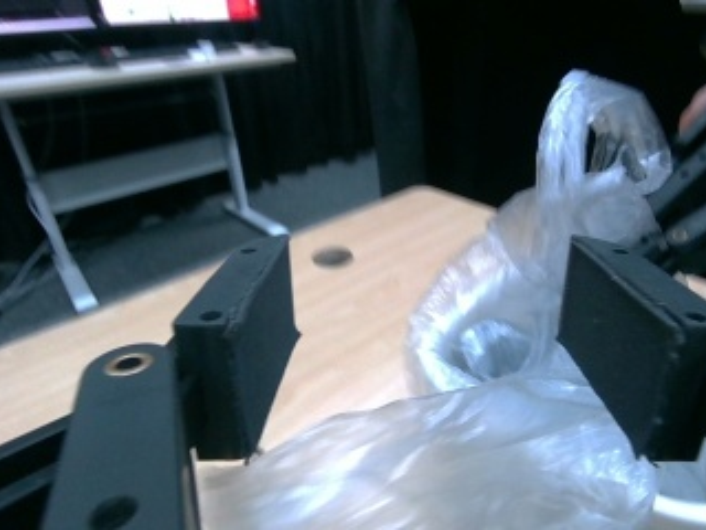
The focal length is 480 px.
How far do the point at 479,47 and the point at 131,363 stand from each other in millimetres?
1436

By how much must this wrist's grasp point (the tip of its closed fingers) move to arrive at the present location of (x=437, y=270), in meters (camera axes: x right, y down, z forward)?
(0.081, -0.001, 0.438)

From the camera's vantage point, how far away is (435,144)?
1.63 metres

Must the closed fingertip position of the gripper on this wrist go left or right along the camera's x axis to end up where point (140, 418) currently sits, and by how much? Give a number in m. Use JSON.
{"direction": "left", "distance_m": 0.045}

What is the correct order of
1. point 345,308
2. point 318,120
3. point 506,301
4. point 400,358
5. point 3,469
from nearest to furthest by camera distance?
point 3,469
point 506,301
point 400,358
point 345,308
point 318,120

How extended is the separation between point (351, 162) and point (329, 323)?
8.469ft

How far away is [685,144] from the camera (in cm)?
19.9

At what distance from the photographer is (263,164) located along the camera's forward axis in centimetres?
258.1

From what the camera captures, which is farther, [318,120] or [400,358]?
[318,120]

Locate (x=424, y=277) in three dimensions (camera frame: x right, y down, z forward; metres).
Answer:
(0.082, 0.014, 0.540)

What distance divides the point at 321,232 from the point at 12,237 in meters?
1.81

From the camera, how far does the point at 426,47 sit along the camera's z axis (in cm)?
149.1

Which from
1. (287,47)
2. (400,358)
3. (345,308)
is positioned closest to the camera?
(400,358)

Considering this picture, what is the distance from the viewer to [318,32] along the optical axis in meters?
2.50

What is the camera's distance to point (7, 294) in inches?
71.85

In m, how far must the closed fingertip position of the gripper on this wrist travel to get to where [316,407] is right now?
0.29

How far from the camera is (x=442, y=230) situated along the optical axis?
63.7 cm

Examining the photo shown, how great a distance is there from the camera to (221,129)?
2164 mm

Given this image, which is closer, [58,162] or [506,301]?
[506,301]

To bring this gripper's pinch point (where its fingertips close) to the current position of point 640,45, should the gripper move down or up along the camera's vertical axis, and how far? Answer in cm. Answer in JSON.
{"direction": "up", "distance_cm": 46.0}

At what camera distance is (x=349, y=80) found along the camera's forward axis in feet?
8.95

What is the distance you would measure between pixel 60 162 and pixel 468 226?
186.2 centimetres

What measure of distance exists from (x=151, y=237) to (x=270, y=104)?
88.9 cm

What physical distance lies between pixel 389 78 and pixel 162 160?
42.20 inches

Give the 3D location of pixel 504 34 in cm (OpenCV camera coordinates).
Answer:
(39.8, -60.6, 122.6)

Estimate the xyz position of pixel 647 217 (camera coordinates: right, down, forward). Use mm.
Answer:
(124, -20, 192)

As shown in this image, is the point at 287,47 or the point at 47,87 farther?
the point at 287,47
